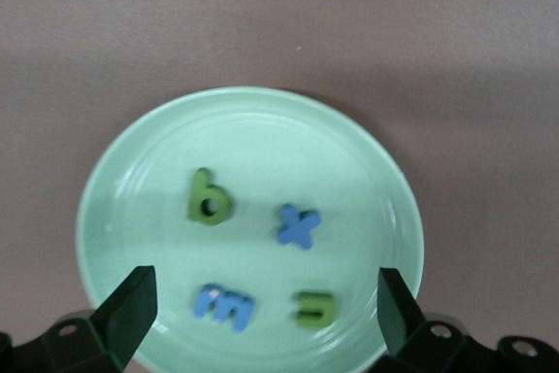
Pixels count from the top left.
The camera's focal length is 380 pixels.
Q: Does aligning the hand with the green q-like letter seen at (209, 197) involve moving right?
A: No.
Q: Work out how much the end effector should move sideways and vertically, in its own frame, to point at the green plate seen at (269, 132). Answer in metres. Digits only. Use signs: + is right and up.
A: [-0.002, 0.065]
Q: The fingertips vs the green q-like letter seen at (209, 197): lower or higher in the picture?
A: Lower.
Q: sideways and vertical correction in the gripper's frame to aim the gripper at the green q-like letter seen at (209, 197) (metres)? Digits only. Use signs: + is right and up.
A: [-0.038, 0.026]
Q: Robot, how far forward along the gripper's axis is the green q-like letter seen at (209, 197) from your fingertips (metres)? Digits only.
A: 0.064
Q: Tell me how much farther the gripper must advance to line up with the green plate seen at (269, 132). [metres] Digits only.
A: 0.062
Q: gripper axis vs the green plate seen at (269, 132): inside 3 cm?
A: No.
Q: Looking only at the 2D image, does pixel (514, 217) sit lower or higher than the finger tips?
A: Higher.
